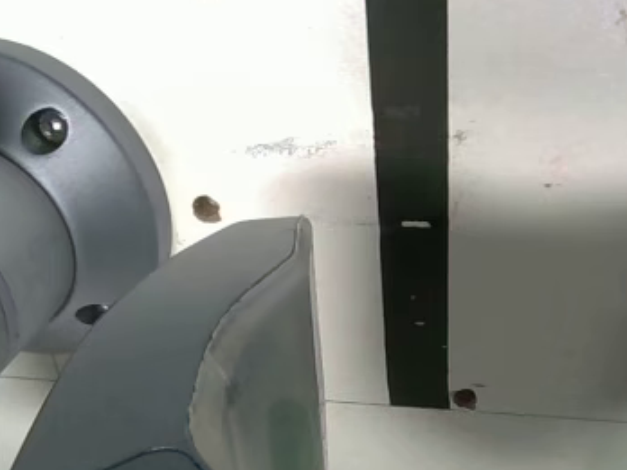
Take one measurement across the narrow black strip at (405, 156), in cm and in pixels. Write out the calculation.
True size: about 1.9 cm
Endpoints: (375, 157), (448, 156)
Apparent size = sqrt((448 - 375)^2 + (157 - 156)^2) = 73 px
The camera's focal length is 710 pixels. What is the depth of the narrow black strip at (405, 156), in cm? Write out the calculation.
Depth = focal length * true size / apparent size = 710 * 1.9 / 73 = 18.5 cm
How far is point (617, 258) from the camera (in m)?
0.194
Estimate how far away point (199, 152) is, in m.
0.204
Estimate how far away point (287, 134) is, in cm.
19.5
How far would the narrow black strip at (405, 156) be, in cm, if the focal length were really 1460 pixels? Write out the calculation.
Depth = focal length * true size / apparent size = 1460 * 1.9 / 73 = 38.0 cm
